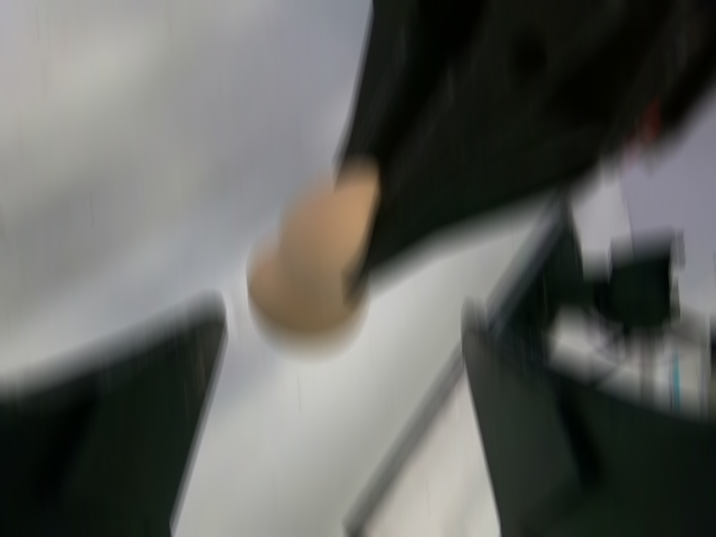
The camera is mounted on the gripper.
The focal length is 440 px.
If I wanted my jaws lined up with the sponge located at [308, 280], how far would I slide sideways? 0.006m to the left.
